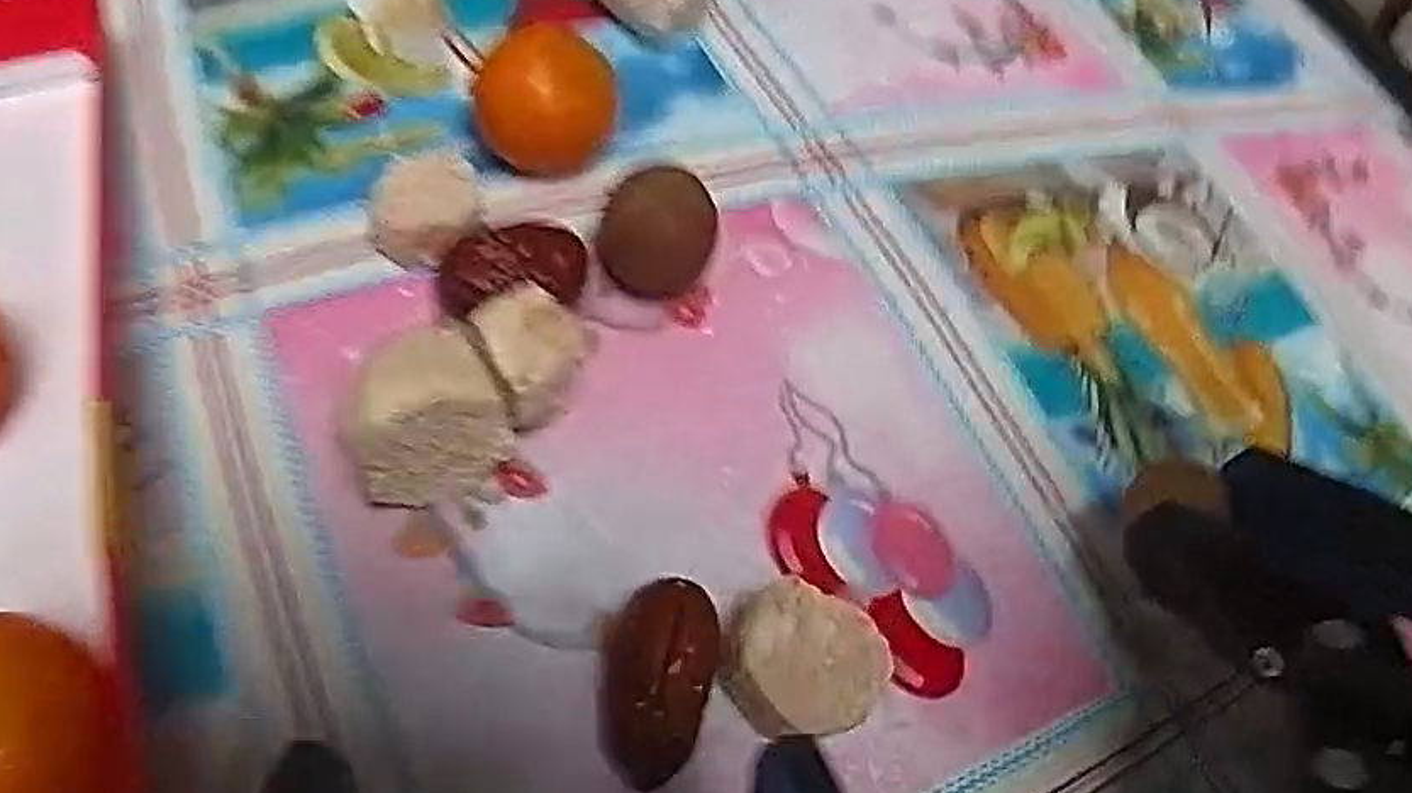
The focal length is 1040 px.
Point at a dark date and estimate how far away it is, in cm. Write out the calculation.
Pixel: (665, 649)
Endpoints: (622, 776), (686, 579)
Size in pixels = √((686 - 622)² + (776 - 579)²) = 207 px
True size ≈ 3.1 cm
Distance = focal length × true size / size in pixels = 1040 × 3.1 / 207 = 15.6 cm
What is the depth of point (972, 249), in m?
0.223
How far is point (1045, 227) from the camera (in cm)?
23.1
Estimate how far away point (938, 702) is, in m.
0.167
